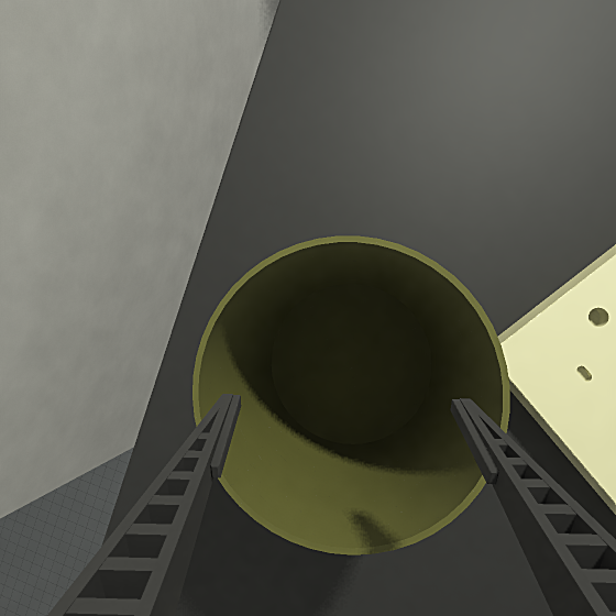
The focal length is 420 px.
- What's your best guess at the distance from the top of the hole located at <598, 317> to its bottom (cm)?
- 0.9 cm
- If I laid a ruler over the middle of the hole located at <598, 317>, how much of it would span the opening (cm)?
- 1.2 cm
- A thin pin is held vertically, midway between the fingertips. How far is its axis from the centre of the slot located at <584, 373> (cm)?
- 14.3 cm
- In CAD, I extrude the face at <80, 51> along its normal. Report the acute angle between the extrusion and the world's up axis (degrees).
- 90 deg
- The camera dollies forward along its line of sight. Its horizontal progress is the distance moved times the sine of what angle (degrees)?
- 7 deg
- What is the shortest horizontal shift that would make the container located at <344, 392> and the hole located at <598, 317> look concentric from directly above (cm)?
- 15.7 cm
